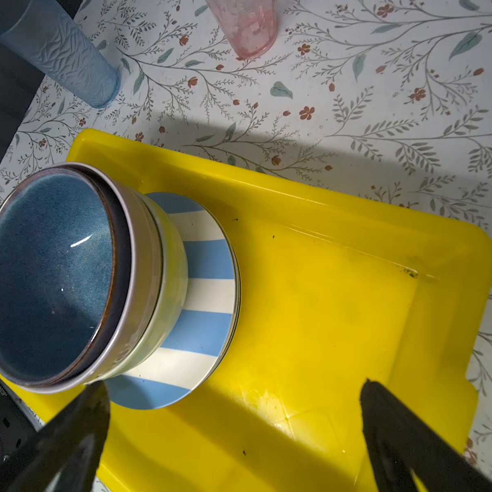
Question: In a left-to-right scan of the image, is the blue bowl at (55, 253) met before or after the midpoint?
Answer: before

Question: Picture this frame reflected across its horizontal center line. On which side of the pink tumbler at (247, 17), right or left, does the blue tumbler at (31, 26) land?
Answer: left

